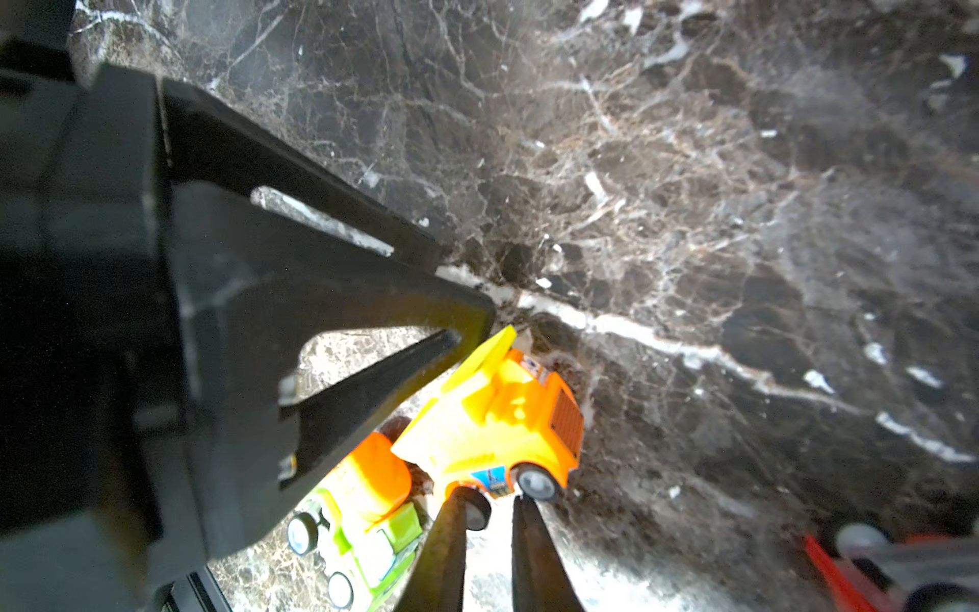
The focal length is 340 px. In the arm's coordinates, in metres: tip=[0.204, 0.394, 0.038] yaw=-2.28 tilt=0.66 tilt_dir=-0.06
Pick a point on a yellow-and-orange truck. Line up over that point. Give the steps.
Yellow-and-orange truck: pixel (497, 418)
Spot straight below the gripper: (486, 510)
Offset right in the picture ~ 0.007 m
Offset up in the picture ~ 0.026 m
Picture right, in the arm's axes = (cos(yaw), sin(yaw)) = (cos(-2.28), sin(-2.28)) = (-0.651, -0.759)
Picture up, in the arm's axes = (-sin(yaw), cos(yaw)) = (0.759, -0.651)
Move = offset right * picture right + offset up * picture up = 0.007 * (-0.651, -0.759) + 0.026 * (0.759, -0.651) = (0.015, -0.022) m
Goal = tip + move = (0.204, 0.394) + (0.015, -0.022) = (0.219, 0.372) m
Length of the move = sqrt(0.015**2 + (-0.022)**2) = 0.027 m
Lined up to begin with (within 0.02 m)? 0.027 >= 0.02, so no
